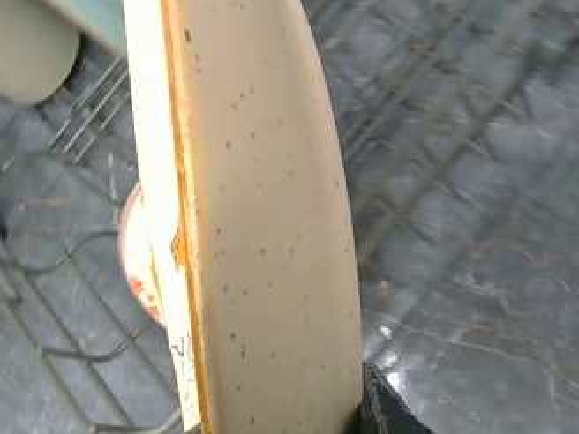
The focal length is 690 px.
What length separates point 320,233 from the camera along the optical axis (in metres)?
0.098

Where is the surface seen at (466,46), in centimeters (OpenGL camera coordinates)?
(10.4, 9.9, -41.0)

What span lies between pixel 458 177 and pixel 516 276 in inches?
2.63

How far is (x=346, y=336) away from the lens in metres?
0.107

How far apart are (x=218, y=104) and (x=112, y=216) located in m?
0.430

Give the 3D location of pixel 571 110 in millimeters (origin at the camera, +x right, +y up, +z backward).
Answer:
(152, 57, -370)

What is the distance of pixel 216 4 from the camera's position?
0.084 metres

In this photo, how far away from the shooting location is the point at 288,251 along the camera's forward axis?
0.288 feet

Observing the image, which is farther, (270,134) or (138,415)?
(138,415)

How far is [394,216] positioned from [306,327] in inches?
12.13

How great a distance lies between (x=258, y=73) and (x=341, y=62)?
36.8 cm

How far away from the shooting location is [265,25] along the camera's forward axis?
9.4cm

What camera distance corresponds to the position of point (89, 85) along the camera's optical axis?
54.3 centimetres

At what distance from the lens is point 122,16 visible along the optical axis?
0.341 metres

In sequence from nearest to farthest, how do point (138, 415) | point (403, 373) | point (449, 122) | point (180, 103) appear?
point (180, 103)
point (403, 373)
point (449, 122)
point (138, 415)

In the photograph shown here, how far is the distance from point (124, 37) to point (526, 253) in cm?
22.6

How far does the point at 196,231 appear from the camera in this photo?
0.071 meters

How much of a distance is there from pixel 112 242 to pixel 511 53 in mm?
286

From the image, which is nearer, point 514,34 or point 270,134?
point 270,134

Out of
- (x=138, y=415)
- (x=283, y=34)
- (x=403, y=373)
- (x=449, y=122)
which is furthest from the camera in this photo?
(x=138, y=415)

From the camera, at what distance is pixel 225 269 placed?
74mm

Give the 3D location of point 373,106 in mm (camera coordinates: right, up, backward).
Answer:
(51, 66, -424)
